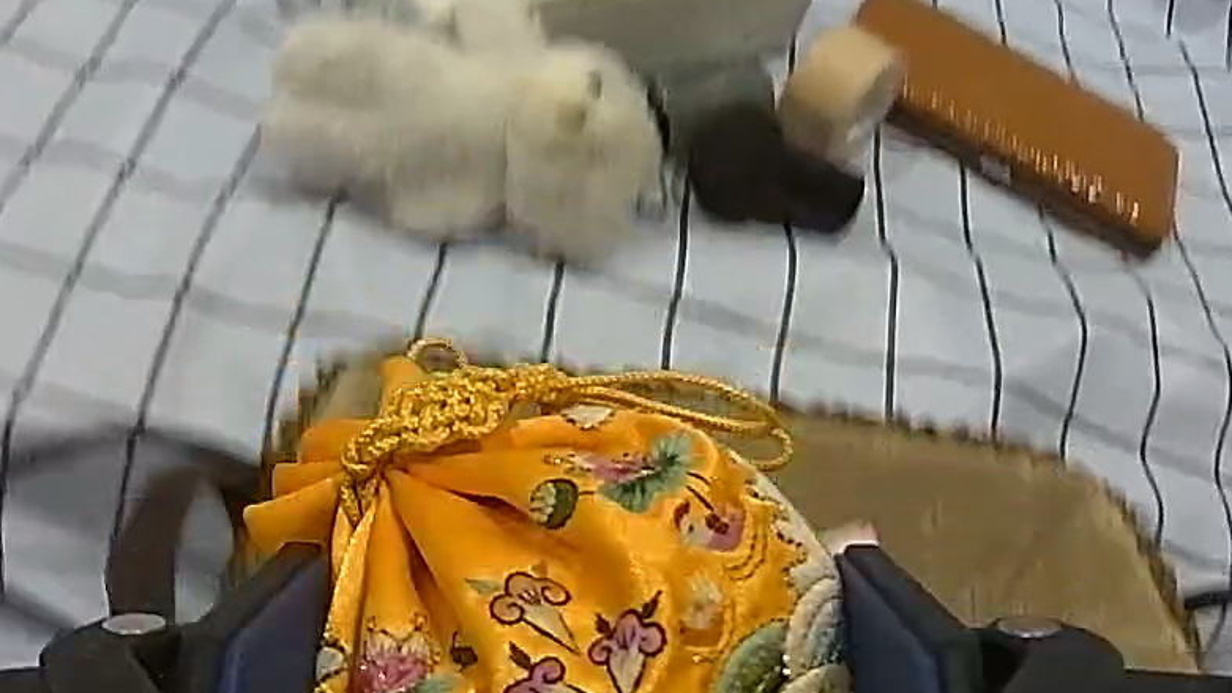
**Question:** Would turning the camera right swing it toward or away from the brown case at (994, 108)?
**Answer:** toward

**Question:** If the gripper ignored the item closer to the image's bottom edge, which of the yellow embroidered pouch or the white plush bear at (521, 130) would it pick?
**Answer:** the white plush bear

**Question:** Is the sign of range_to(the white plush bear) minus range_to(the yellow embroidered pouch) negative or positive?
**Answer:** positive

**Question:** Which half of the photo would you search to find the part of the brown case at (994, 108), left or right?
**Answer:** right

